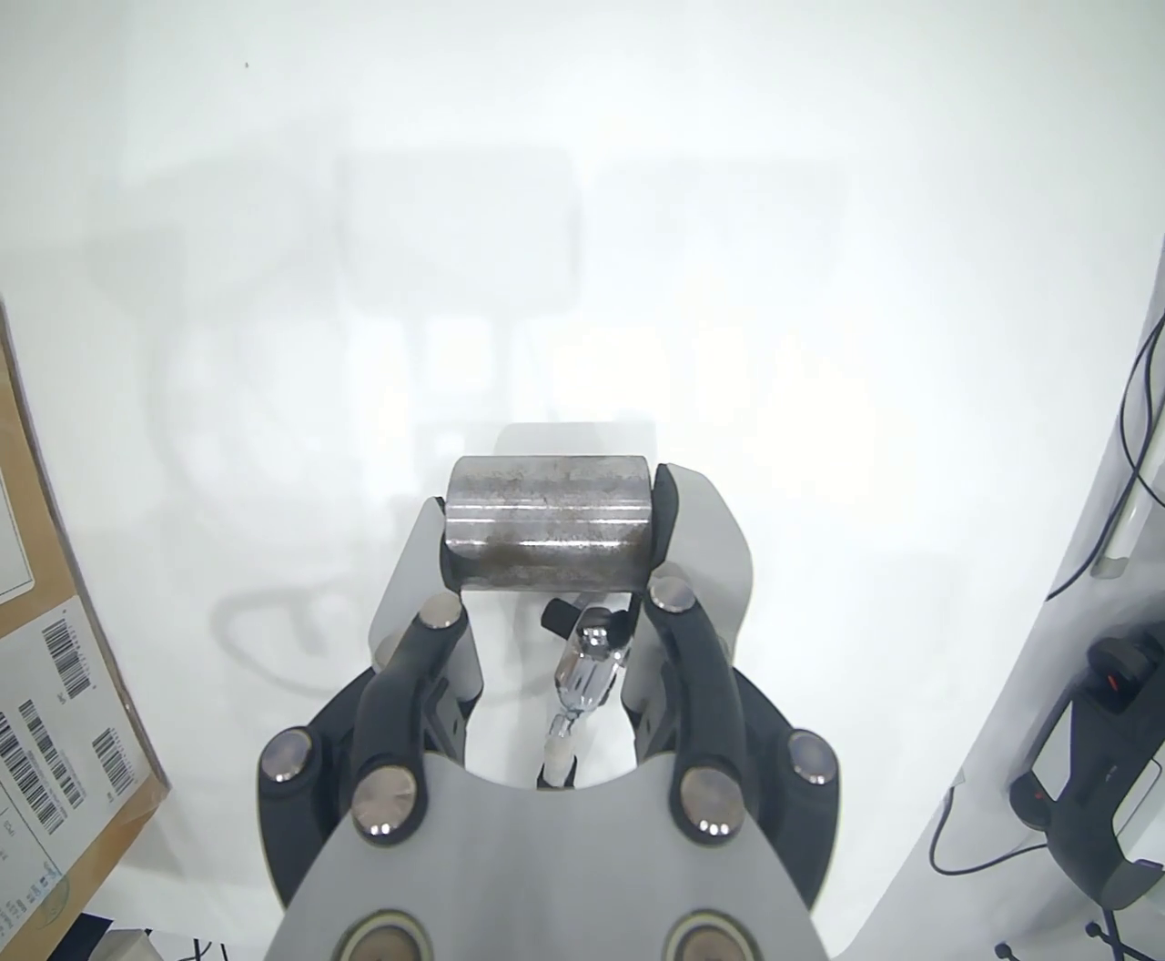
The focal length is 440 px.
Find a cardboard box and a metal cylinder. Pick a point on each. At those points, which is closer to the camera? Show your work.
Cardboard box: at (95, 735), depth ≈ 16.8 cm
Metal cylinder: at (556, 525), depth ≈ 11.2 cm
Compare the depths: 11.2 < 16.8
Closer: metal cylinder
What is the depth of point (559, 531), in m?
0.112
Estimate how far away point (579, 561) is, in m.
0.113
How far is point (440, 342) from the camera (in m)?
0.131
